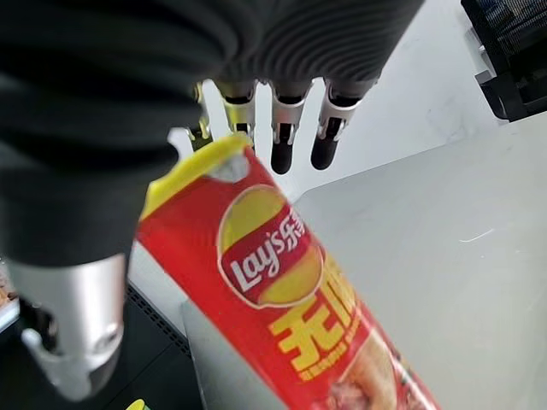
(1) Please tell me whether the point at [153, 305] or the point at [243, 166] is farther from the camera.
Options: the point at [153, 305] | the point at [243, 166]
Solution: the point at [153, 305]
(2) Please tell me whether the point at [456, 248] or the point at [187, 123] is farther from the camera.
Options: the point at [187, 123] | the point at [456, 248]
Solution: the point at [456, 248]
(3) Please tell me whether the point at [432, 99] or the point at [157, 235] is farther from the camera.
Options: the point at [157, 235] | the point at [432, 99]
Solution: the point at [432, 99]
